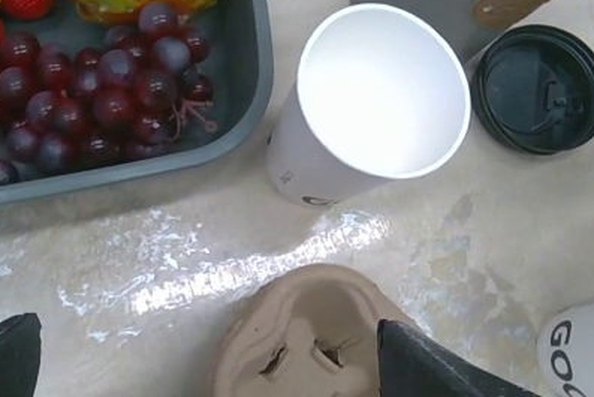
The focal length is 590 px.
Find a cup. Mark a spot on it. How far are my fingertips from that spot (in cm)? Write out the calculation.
Where the fingertips would meet: at (206, 330), depth: about 14.8 cm
Cup: at (376, 110), depth: about 31.3 cm
Ahead = object depth - fingertip depth = 31.3 - 14.8 = 16.5 cm
Right of the fingertips: about 8.2 cm
Down from the fingertips: about -9.1 cm
Total distance = sqrt(ahead^2 + right^2 + down^2) = sqrt(16.5^2 + 8.2^2 + (-9.1)^2) = 20.5 cm
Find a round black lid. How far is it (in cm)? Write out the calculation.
Location: (539, 83)
Edge pixels: (540, 26), (540, 153)
Span in pixels = 153 - 26 = 127 px
True span: about 9.3 cm
Depth = focal length * true span / span in pixels = 590 * 9.3 / 127 = 43.2 cm
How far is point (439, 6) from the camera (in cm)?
34.4
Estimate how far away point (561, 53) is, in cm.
41.0
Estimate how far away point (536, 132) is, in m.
0.41
